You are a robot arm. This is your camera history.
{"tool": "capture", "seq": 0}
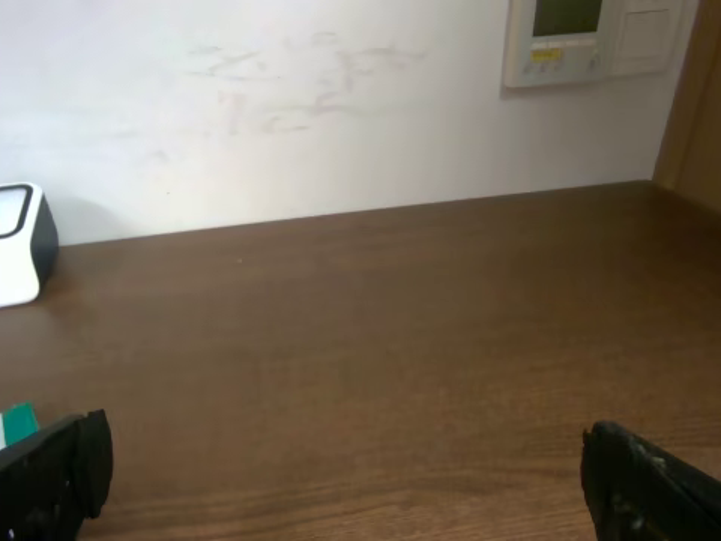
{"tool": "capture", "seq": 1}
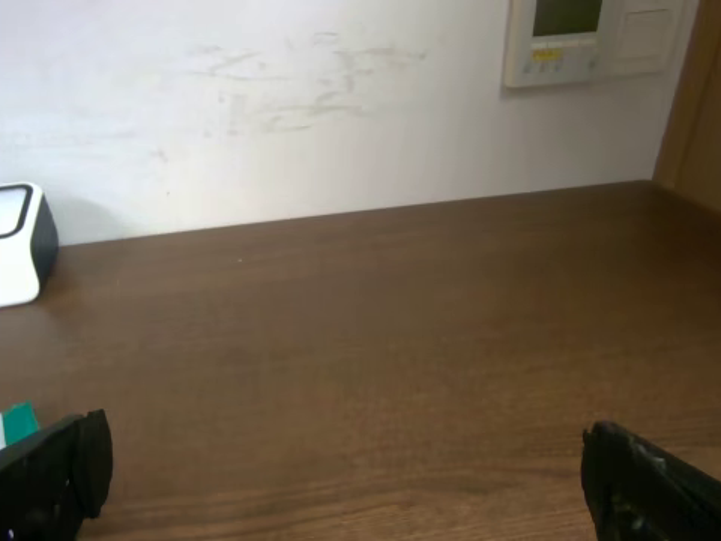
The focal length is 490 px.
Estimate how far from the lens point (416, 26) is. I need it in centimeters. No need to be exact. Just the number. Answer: 55
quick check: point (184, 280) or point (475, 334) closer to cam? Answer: point (475, 334)
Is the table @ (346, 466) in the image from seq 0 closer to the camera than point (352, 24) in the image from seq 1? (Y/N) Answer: Y
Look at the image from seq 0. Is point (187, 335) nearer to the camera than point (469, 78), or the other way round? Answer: point (187, 335)
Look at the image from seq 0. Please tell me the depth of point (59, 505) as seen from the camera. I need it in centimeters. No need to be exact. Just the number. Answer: 8
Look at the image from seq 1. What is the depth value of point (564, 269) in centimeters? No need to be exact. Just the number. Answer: 50
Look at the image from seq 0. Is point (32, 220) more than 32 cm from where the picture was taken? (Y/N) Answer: Y
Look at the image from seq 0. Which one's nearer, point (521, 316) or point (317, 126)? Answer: point (521, 316)
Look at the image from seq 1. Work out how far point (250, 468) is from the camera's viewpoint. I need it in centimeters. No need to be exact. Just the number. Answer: 29
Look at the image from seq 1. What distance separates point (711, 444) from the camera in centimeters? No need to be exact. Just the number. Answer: 31
